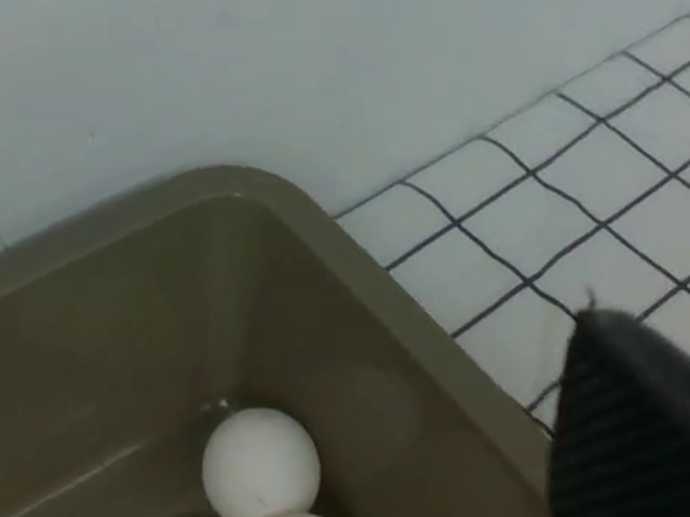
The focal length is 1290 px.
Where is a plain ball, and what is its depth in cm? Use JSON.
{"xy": [261, 466], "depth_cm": 42.6}
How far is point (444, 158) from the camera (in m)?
0.583
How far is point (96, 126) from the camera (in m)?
0.428
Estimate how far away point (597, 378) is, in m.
0.107
